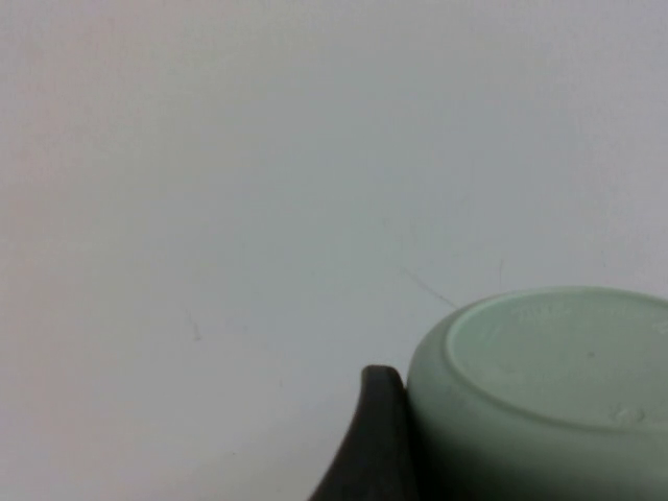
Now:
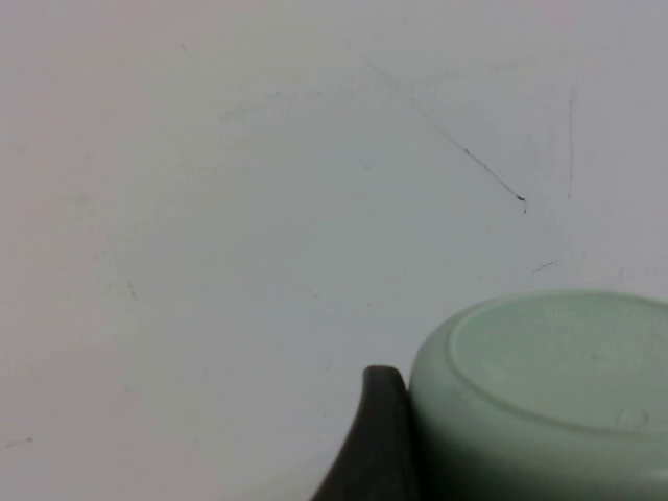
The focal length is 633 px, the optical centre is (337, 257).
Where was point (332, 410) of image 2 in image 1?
hidden
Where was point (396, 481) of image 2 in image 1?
on the gripper
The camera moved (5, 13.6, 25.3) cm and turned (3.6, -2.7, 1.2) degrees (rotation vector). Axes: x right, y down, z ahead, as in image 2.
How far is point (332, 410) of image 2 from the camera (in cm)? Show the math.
Match in image 1: hidden, so can't triangulate
Depth ≈ 33.4 cm
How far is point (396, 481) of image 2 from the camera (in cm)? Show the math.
Match in image 1: it moves with the camera, so can't triangulate
Depth ≈ 7.8 cm
